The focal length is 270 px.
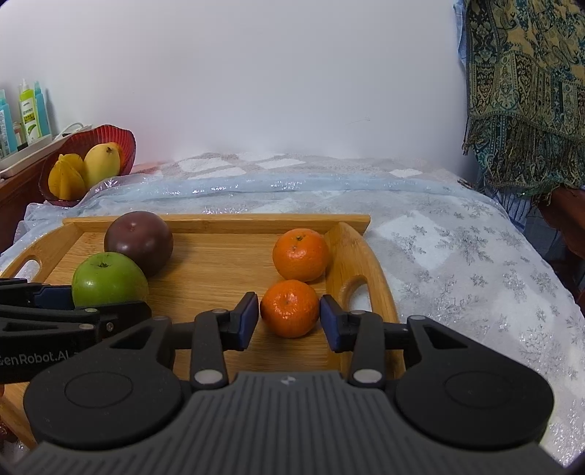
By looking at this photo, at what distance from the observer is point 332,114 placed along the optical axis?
0.53 metres

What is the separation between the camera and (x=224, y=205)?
1.097ft

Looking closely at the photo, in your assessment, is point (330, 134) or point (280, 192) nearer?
point (280, 192)

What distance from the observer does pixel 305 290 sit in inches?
6.30

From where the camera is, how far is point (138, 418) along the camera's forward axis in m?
0.04

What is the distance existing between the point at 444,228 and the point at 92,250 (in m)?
0.41

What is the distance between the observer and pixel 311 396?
50mm

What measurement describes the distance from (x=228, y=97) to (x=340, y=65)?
0.25m

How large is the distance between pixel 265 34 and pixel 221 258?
478 millimetres

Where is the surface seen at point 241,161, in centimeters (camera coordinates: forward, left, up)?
(52.7, 9.6, 14.3)

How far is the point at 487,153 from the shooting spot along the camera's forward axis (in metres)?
0.38

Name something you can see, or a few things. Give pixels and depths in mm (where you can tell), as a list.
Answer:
- green apple (108,280): 140 mm
- snowflake cloth (456,248): 248 mm
- dark purple fruit (139,241): 192 mm
- red bowl (121,138)
- wooden tray (351,256): 196 mm

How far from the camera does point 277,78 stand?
500 mm

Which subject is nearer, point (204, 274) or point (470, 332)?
point (470, 332)

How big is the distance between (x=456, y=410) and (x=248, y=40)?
61.3 cm

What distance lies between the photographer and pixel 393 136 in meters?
0.54

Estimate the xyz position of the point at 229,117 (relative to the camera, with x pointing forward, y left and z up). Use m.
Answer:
(0.555, 0.132, 0.255)

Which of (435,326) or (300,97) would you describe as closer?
(435,326)
